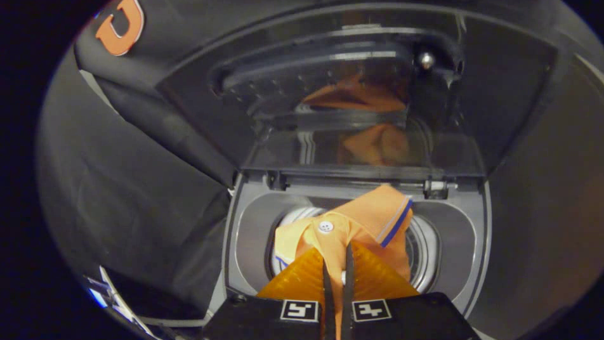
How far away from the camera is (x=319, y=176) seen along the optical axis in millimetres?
277

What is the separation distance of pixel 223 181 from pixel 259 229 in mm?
912

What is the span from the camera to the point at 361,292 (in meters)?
0.08

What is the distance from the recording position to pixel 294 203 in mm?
307

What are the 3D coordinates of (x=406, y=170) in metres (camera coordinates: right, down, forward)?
(0.122, 0.001, 0.218)

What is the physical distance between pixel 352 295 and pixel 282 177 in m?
0.23

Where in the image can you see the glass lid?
(360, 117)

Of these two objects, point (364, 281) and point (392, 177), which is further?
point (392, 177)

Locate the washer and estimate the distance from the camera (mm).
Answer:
(246,231), 285 mm

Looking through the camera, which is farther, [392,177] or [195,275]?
[195,275]

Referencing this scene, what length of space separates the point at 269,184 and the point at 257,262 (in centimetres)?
13.6

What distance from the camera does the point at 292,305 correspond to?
66 mm

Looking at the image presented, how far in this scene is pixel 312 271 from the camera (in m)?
0.10

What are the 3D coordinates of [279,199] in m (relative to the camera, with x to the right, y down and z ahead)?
(-0.034, 0.050, 0.301)

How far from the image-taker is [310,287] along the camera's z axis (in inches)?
3.49

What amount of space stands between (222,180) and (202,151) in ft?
0.91

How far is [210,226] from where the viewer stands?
1159mm

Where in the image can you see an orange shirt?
(367, 221)

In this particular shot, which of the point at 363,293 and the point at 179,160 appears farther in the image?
the point at 179,160

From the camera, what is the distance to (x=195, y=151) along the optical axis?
85.7cm
